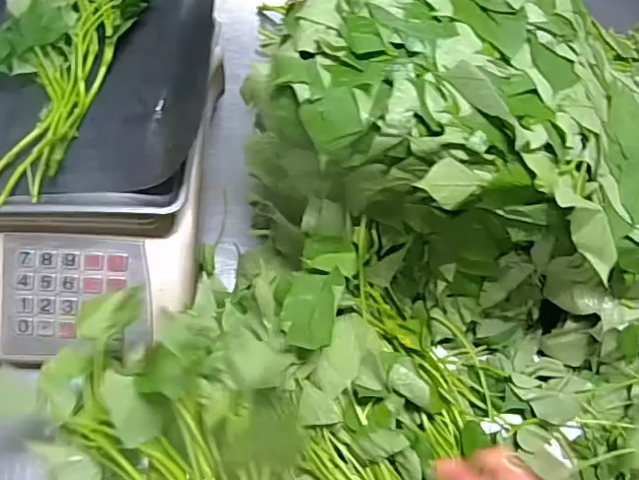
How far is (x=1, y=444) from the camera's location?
1.476ft

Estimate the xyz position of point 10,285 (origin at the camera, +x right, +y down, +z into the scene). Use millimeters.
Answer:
(-264, 28, 473)

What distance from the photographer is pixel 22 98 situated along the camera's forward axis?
0.505 m

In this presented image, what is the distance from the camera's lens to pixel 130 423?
0.345m

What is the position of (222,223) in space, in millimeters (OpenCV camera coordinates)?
(-95, -17, 594)

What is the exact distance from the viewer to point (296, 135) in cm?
44.2

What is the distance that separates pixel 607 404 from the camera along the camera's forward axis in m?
0.533

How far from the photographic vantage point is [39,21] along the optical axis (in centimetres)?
50.0

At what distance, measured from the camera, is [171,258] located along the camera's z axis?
490 millimetres

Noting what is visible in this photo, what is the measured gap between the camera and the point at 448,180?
395 mm

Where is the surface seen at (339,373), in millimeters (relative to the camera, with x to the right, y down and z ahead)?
(16, 104, 469)

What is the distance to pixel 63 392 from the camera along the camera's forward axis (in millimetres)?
394
